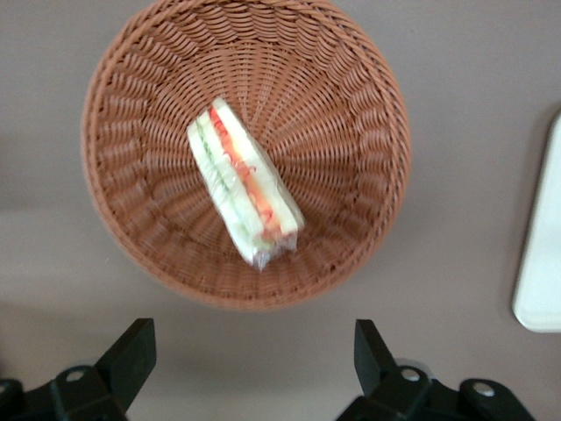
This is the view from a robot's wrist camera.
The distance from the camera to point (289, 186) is 35cm.
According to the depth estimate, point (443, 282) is 40cm from the camera.
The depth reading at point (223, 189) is 27cm.
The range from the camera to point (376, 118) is 30cm.
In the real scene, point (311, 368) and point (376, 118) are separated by 32cm, point to point.
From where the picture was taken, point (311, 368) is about 43cm away.
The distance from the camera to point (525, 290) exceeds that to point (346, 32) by 13cm.
